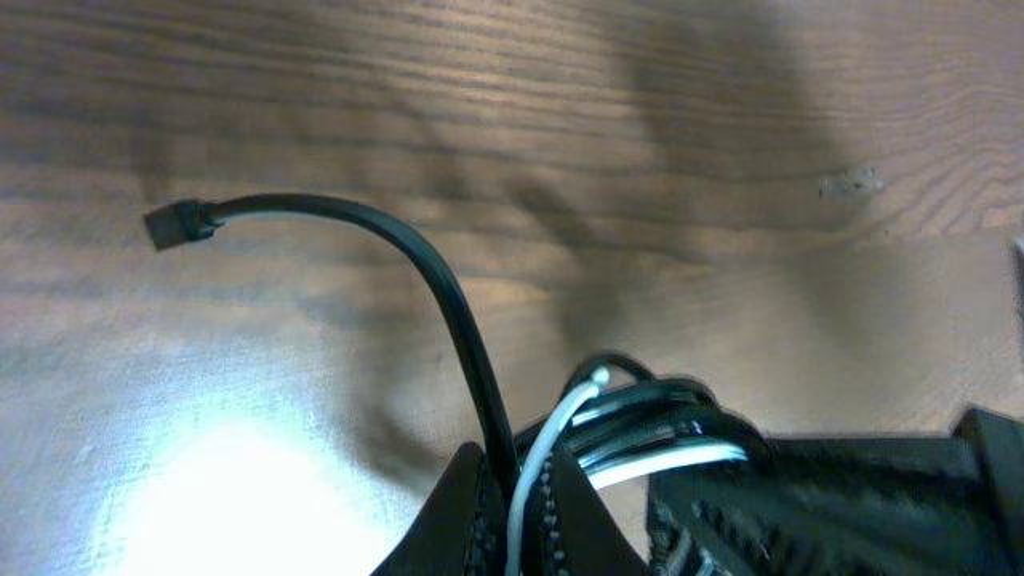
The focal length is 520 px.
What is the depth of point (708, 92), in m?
0.269
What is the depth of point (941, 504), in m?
0.123
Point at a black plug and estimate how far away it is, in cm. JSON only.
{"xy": [180, 223], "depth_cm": 15.3}
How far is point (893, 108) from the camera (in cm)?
37.1
